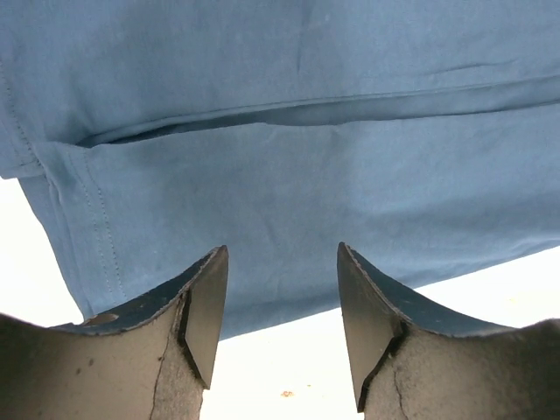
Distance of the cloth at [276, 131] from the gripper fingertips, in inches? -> 2.8 inches.
